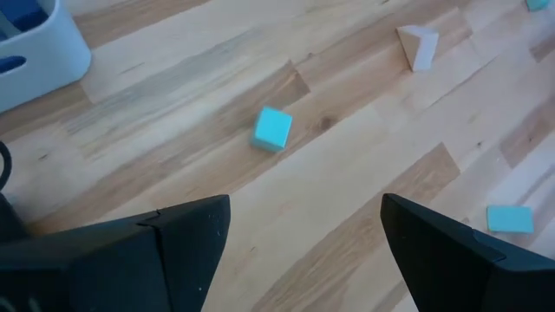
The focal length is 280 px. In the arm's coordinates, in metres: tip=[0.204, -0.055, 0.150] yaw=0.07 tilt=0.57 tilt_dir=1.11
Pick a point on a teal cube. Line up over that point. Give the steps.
Teal cube: pixel (274, 121)
Going straight down, the gripper lands at: (238, 202)
Gap right in the picture ≈ 0.027 m
Gap up in the picture ≈ 0.072 m
Picture right, in the arm's axes = (cos(yaw), sin(yaw)) = (cos(0.07), sin(0.07)) = (0.998, 0.070)
Picture up, in the arm's axes = (-sin(yaw), cos(yaw)) = (-0.070, 0.998)
Move = gap right · picture right + gap up · picture up = 0.027 · (0.998, 0.070) + 0.072 · (-0.070, 0.998) = (0.022, 0.074) m
New position = tip + move = (0.204, -0.055) + (0.022, 0.074) = (0.226, 0.019) m
Distance to move = √(0.022² + 0.074²) = 0.077 m
Lined up already (within 0.02 m)? 0.077 ≥ 0.02, so no
